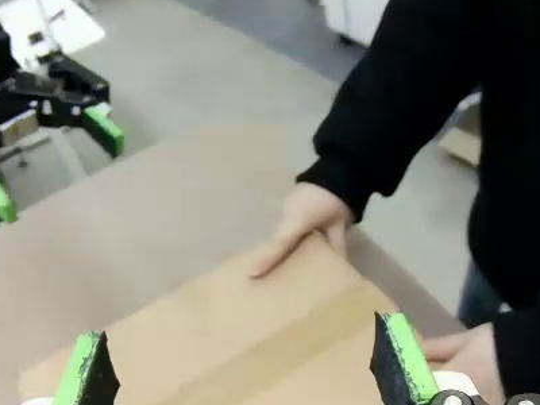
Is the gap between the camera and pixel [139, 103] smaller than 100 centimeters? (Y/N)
N.
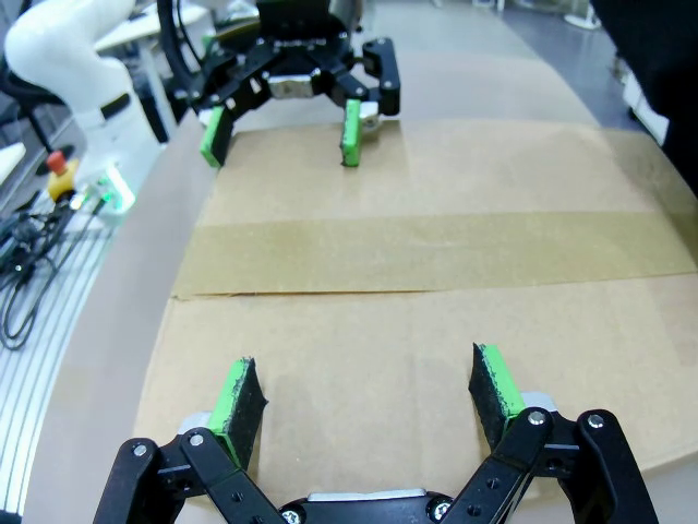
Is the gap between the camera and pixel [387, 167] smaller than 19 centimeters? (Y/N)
N.
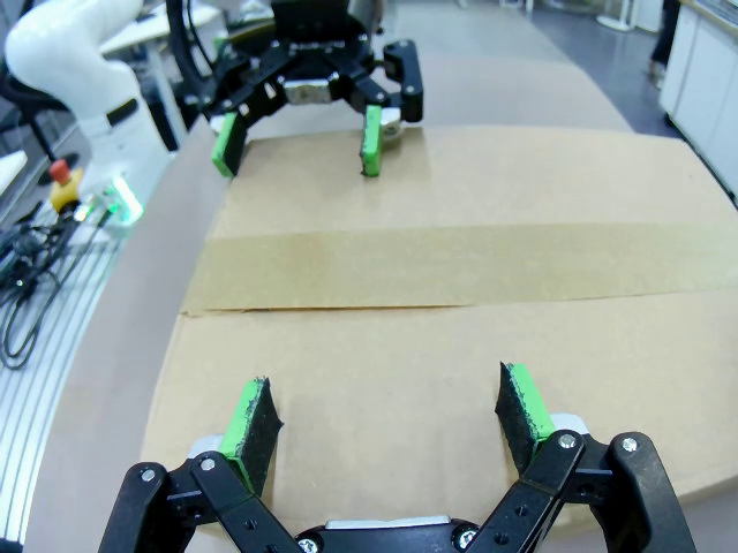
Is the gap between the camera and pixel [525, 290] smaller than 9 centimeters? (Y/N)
N.
